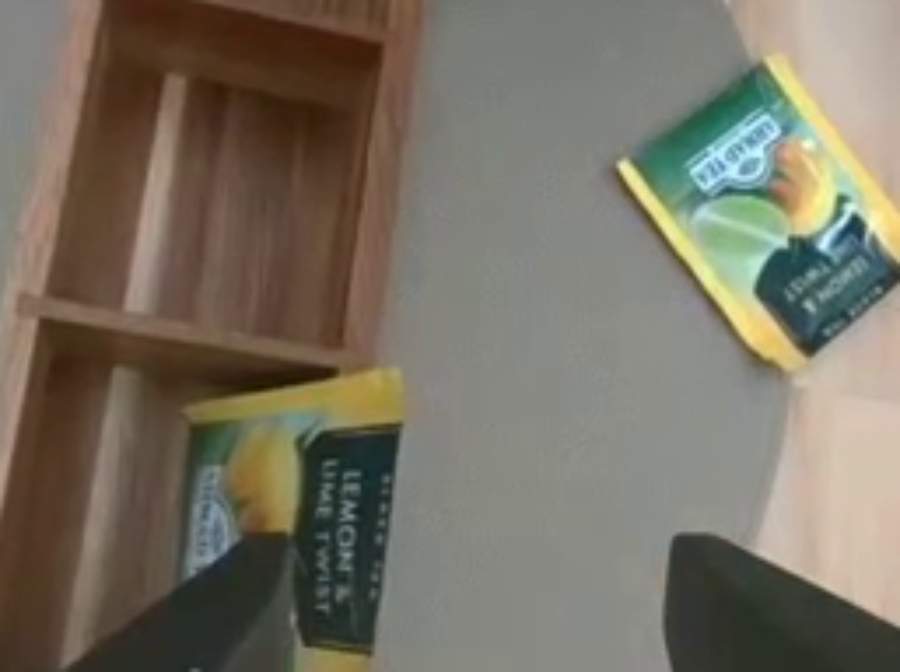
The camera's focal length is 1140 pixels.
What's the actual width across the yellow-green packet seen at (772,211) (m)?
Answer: 0.073 m
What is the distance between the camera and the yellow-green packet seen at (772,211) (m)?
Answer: 0.323 m
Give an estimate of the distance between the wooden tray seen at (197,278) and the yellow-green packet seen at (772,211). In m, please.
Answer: 0.163 m
